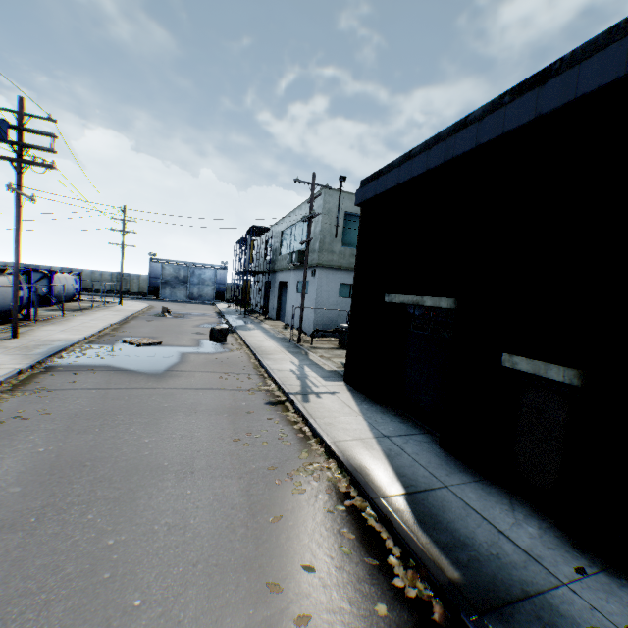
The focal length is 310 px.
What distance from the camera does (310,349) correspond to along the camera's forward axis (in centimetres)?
1711

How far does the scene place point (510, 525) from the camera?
4613mm

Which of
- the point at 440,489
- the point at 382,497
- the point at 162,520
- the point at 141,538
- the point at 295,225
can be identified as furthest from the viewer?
the point at 295,225

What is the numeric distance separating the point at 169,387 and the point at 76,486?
494 centimetres

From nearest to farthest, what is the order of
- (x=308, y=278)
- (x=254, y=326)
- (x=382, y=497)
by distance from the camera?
(x=382, y=497) → (x=308, y=278) → (x=254, y=326)

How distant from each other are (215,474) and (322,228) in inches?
691

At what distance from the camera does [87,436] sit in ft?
21.0

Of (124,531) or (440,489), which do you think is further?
(440,489)

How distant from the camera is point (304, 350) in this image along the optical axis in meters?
16.7

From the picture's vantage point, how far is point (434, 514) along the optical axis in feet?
15.4

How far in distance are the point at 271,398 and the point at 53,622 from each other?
21.9ft

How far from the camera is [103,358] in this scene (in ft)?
40.1

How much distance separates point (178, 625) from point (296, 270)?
2345cm

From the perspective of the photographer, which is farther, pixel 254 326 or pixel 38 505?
pixel 254 326

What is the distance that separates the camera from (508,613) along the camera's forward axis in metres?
3.27

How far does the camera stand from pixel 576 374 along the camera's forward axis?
14.8 ft

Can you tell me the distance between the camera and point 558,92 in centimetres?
368

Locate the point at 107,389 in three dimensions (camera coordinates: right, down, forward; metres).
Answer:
(-5.99, 2.18, 9.11)

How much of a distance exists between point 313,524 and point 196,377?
25.3 feet

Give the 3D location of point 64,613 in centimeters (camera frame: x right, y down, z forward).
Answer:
(-244, 293, 306)

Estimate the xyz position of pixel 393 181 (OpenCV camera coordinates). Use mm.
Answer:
(1718, -2857, 6746)

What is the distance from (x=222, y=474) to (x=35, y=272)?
28993mm
